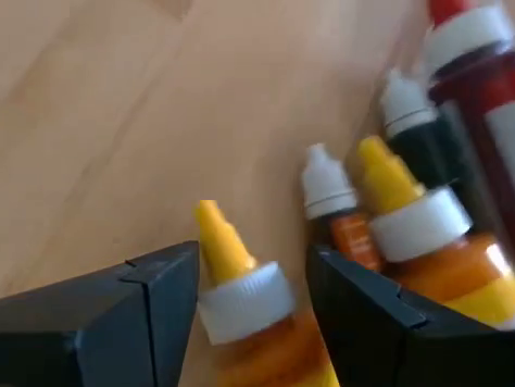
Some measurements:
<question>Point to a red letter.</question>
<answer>I can't see the red letter here.</answer>
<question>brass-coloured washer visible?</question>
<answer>No</answer>
